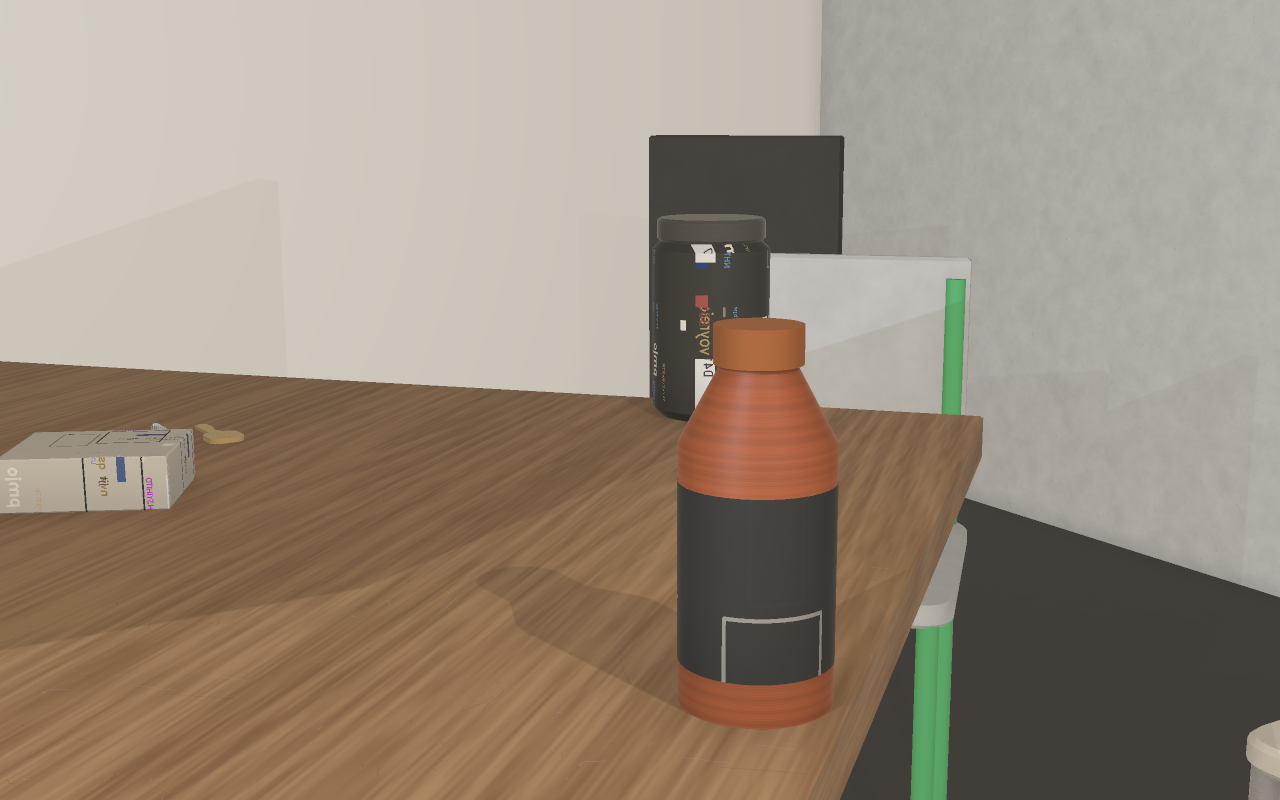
- Depth estimate for the box near 97,471, please. (in centimetres) Leave out the unit.
= 74.7
- How far is the bottle near 757,536 from me, looking through this camera, in centimetres? Leave out the unit.
= 47.1
- Please tell me whether the key near 218,435 or the surface at 798,484 is farther from the camera.
= key near 218,435
- What depth would a depth sensor at the camera report for the jar near 699,294, in centimetres? Leave out the unit.
= 94.1
- which is deeper the surface at 330,109 or the surface at 849,599
= surface at 330,109
- Taking 100 cm as the threshold, is the surface at 812,397 beyond it from the camera? (yes/no)
= No
